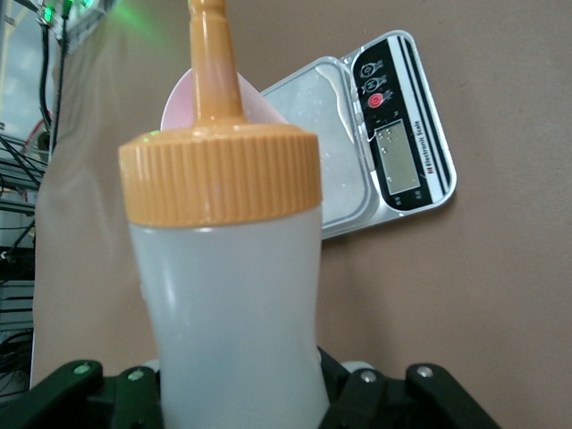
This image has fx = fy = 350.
1. Tell me which of the surface at (x=274, y=324) and the surface at (x=100, y=326) is more distant from the lens.
surface at (x=100, y=326)
2. Roughly how far is the surface at (x=37, y=240) from the surface at (x=254, y=178) in the actual scene? (Unit: centimetres) No need to be exact. Leave out the unit.
70
3. The surface at (x=209, y=238) closer than the surface at (x=37, y=240)? (Y/N)
Y
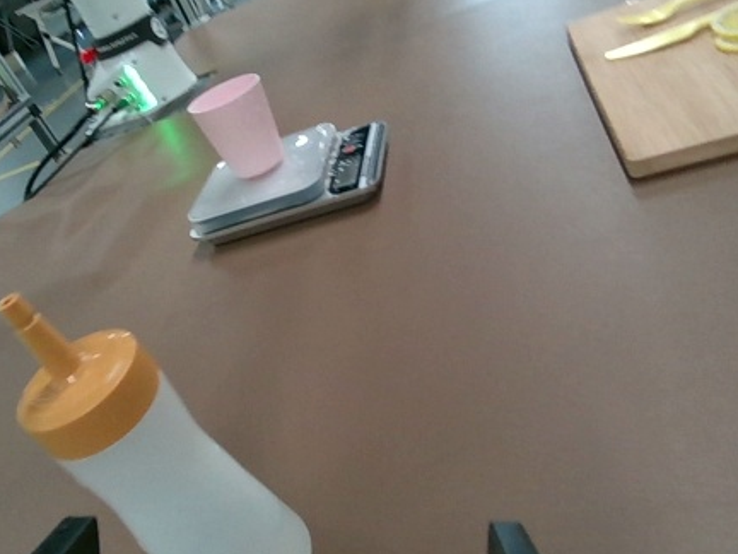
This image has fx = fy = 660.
4. Tell me which of the surface at (x=26, y=426) and the surface at (x=484, y=465) is more distant from the lens.
surface at (x=484, y=465)
5. Roughly how far is the surface at (x=26, y=426) from the surface at (x=737, y=346) in the actual scene? (Unit: centimetres) No need to be exact. Leave out the unit.
34
6. The surface at (x=294, y=342) closer than the surface at (x=697, y=24)? (Y/N)
Y
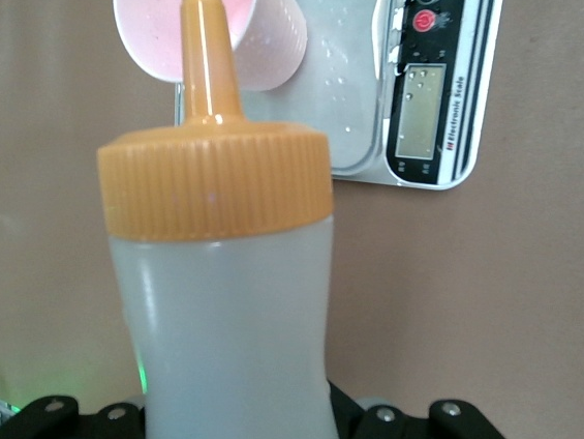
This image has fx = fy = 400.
7. Tell me which of the surface at (x=106, y=425) and the surface at (x=409, y=317) is more distant from the lens.
surface at (x=409, y=317)
8. Roughly how far is the surface at (x=106, y=425) from the surface at (x=122, y=194) in the actual scene? (Unit: centimetres) No need to be exact. Leave out the unit.
6
9. The surface at (x=3, y=171) closer than the surface at (x=340, y=333)? (Y/N)
N
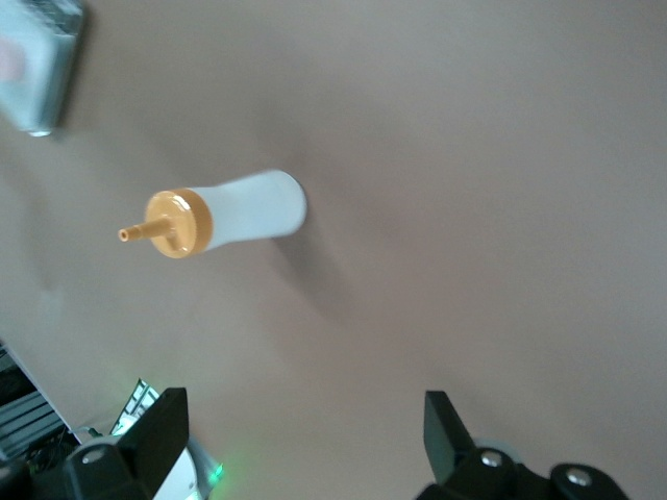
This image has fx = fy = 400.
10. Tell me which of the surface at (x=60, y=117) and the surface at (x=283, y=303) is more distant from the lens.
surface at (x=60, y=117)
11. Roughly how far is the surface at (x=323, y=473) from the surface at (x=60, y=117) in the actual scene? (Unit: centimetres) No need to be exact. Leave out the unit.
62
12. The surface at (x=87, y=376) closer than the surface at (x=272, y=439)? (Y/N)
N
